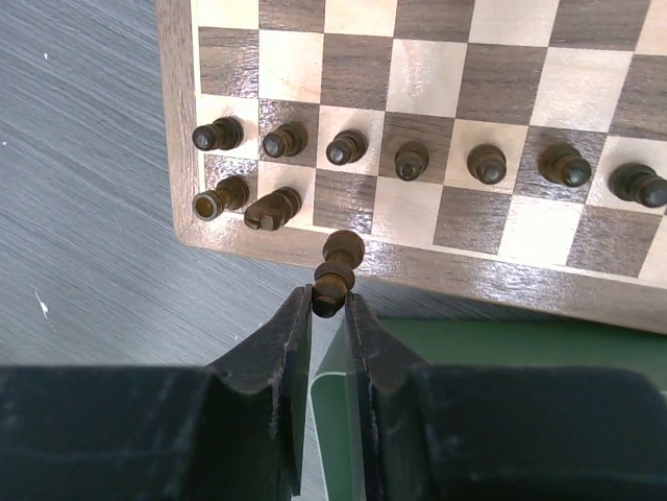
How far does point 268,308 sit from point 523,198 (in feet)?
0.542

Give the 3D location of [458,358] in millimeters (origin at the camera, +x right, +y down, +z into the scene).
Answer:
(60, 53, 200)

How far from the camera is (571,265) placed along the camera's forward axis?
7.35 inches

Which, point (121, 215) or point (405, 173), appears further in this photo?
point (121, 215)

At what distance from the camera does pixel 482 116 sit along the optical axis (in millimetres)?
173

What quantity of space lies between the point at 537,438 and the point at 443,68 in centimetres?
16.9

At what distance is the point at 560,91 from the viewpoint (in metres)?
0.163

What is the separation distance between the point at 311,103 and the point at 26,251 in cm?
25.7

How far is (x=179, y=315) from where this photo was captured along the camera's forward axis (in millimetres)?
287

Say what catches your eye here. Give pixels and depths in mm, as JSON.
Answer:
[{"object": "chessboard", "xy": [521, 273], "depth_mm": 193}]

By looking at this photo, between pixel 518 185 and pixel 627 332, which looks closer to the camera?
pixel 518 185

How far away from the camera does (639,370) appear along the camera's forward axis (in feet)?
0.578

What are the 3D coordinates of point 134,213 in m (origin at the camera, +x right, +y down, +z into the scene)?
(-0.131, -0.024, 0.266)

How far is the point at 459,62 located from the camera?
6.61 inches

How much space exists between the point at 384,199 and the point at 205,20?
4.61 inches

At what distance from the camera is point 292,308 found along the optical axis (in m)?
0.120

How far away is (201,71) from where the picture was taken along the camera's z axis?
0.196 m

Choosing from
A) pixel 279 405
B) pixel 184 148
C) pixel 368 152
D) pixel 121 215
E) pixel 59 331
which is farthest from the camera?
pixel 59 331
